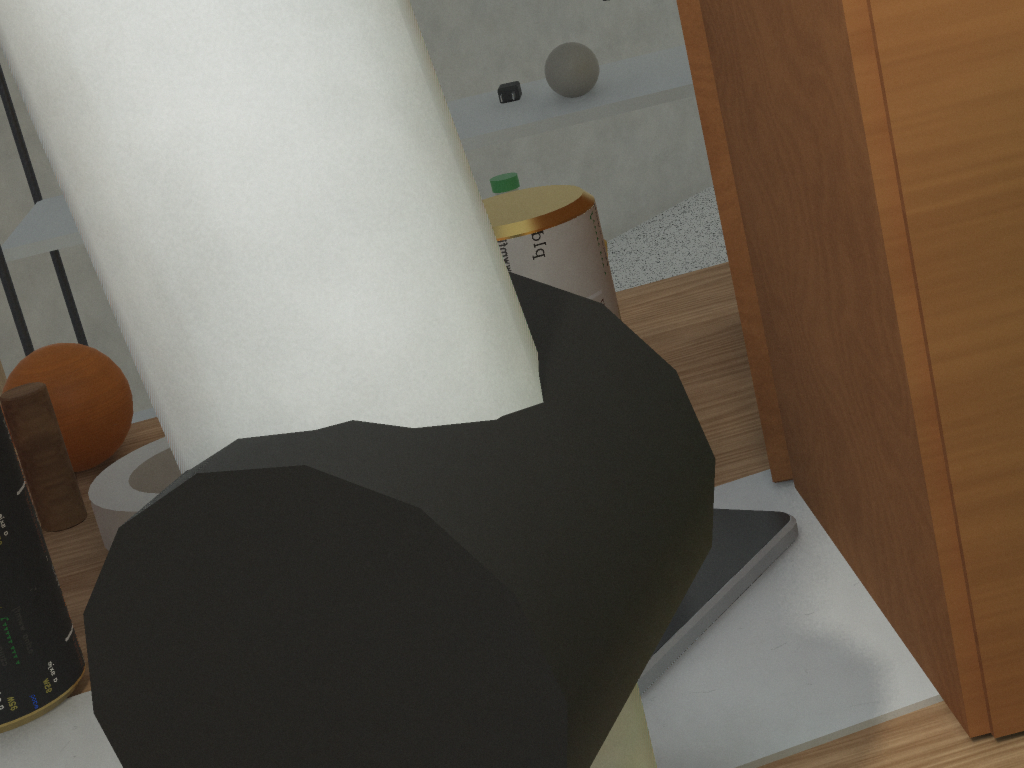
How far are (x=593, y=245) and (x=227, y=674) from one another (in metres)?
0.415

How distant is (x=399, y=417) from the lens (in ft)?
1.241

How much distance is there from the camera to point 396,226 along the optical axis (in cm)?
37.5

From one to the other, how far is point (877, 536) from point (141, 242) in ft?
1.028

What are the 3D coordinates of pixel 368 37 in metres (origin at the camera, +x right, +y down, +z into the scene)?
(-0.028, -0.067, 0.373)

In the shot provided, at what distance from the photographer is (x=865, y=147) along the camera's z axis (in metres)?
0.499

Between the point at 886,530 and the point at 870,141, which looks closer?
the point at 870,141

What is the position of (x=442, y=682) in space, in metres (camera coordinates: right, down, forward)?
(-0.013, 0.057, 0.366)

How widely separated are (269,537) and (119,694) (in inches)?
2.21

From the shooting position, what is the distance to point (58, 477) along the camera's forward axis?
902mm

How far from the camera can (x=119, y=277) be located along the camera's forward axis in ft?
1.257

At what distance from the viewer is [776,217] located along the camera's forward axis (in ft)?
2.124

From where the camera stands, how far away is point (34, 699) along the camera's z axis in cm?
70.3

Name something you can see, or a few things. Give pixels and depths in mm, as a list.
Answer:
- ball [81,398]: 955 mm

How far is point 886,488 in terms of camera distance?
0.579m

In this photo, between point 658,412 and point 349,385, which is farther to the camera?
point 658,412

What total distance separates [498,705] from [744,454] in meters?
0.452

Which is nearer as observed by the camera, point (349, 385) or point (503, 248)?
point (349, 385)
